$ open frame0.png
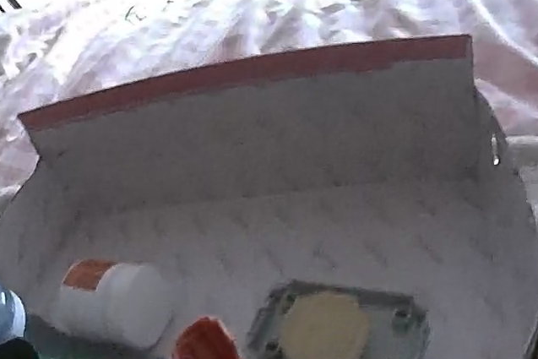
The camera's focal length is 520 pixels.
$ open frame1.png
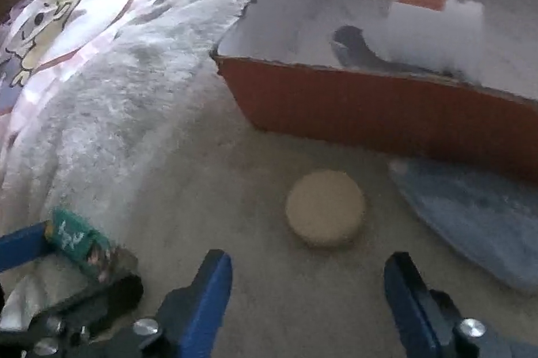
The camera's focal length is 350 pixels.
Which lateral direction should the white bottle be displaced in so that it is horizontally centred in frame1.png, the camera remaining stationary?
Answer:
Left
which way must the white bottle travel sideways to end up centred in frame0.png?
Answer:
Right
